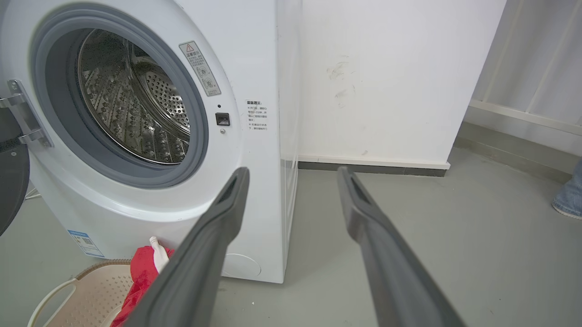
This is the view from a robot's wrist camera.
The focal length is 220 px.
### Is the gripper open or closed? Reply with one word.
Open

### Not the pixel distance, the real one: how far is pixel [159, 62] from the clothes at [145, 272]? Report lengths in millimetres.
442 mm.

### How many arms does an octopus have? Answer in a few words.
It has eight arms.

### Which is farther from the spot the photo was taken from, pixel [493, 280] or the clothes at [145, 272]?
Pixel [493, 280].

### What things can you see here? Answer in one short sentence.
There is a washing machine, a laundry basket, red and white fabric, gripper fingers, a wall, a floor and a bit of someone's blue jeans.

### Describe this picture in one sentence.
A gripper is in front of a white front-loading washing machine with its door open, next to a basket with red and white fabric in it on a grey floor.

